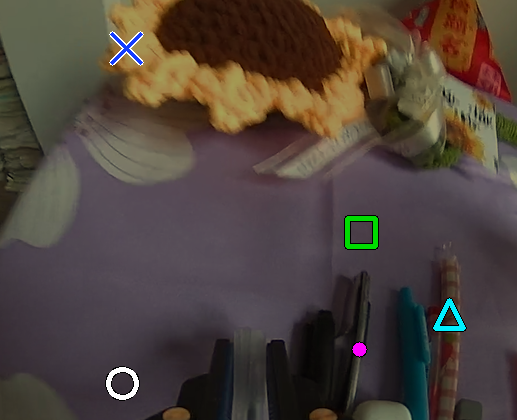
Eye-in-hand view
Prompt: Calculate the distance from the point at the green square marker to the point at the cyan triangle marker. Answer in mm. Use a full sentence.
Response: The direct distance between the point at the green square marker and the point at the cyan triangle marker works out to 64 millimetres.

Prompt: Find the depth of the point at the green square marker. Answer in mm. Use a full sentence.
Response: From the lens, the point at the green square marker is about 179 millimetres away.

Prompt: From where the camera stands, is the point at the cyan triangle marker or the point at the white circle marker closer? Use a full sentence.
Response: Of the point at the white circle marker and the point at the cyan triangle marker, the one nearer the lens is the point at the white circle marker.

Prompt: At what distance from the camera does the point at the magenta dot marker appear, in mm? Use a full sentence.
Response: The z-distance from the camera to the point at the magenta dot marker is 131 millimetres.

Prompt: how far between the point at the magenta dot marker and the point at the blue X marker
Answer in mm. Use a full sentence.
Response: Measured in 3D, the distance from the point at the magenta dot marker to the point at the blue X marker is 215 millimetres.

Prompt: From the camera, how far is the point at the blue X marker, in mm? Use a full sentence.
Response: The distance from the camera to the point at the blue X marker comes out to 191 millimetres.

